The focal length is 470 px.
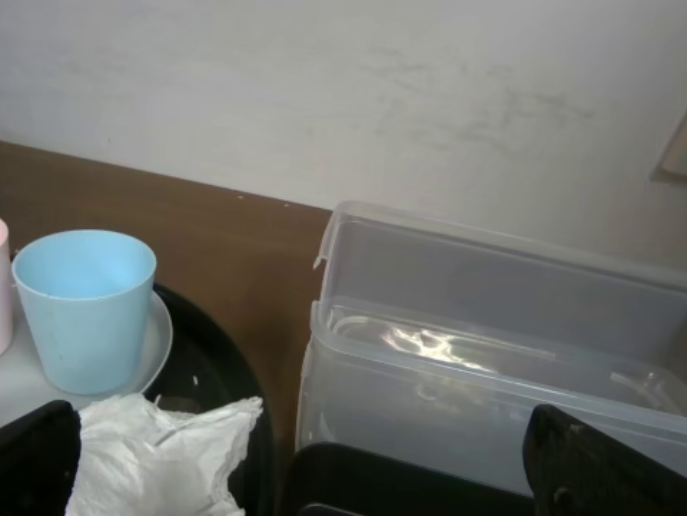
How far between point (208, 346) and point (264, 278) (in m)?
0.122

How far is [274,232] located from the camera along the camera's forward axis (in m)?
0.540

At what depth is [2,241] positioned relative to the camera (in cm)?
25.5

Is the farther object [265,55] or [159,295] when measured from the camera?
[265,55]

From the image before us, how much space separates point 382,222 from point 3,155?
0.528 metres

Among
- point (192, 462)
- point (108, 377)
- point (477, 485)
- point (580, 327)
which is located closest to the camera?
point (192, 462)

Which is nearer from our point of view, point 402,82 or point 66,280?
point 66,280

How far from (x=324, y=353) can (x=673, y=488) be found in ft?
0.559

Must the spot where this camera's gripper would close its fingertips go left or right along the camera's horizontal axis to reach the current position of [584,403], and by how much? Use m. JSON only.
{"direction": "right", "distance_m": 0.122}

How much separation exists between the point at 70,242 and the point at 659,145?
61.5 cm

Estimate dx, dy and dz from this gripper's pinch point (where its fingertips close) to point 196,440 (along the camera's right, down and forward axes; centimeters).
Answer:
(-6.4, 5.6, 13.1)

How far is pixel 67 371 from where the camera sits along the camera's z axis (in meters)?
0.265

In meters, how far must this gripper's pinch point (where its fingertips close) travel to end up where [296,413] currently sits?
0.236

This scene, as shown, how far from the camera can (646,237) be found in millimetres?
619

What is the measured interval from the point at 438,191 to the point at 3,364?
49.7cm

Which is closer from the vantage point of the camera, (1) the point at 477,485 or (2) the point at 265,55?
(1) the point at 477,485

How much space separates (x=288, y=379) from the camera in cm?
34.3

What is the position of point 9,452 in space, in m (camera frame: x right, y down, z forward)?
(-0.053, 0.031, 0.068)

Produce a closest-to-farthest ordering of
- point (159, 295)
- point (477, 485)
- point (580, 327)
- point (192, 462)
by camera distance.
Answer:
point (192, 462) → point (477, 485) → point (159, 295) → point (580, 327)

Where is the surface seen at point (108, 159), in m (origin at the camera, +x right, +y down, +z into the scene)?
(-0.327, -0.136, 0.615)

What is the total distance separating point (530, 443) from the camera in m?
0.097

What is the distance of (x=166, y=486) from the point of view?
0.201 m

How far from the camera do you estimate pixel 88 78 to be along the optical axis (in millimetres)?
563

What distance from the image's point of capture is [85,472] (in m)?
0.184

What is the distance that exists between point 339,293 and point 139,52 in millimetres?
396

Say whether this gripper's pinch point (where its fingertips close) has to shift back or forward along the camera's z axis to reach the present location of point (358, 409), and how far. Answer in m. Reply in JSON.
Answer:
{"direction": "forward", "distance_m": 0.150}

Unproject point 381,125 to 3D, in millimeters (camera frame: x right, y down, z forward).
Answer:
(45, -161, 573)
